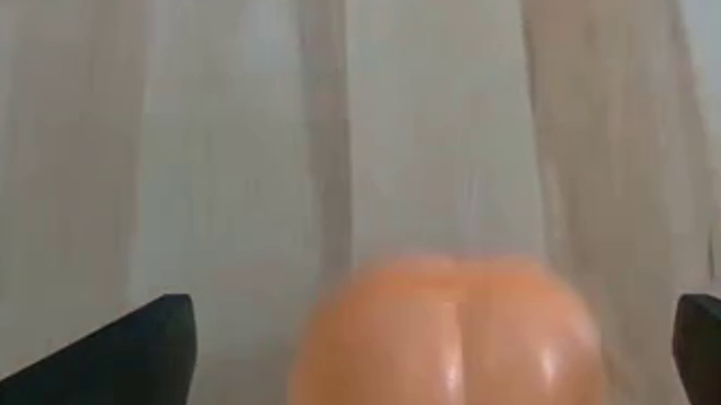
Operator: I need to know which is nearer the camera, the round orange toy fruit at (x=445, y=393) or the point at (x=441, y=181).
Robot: the round orange toy fruit at (x=445, y=393)
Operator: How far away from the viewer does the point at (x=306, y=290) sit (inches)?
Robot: 5.8in
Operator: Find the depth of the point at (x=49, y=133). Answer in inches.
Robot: 6.1in
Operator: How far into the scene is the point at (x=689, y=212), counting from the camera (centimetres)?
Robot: 16.0cm
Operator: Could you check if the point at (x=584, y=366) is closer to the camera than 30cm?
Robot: yes
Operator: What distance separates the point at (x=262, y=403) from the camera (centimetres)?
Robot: 14.0cm
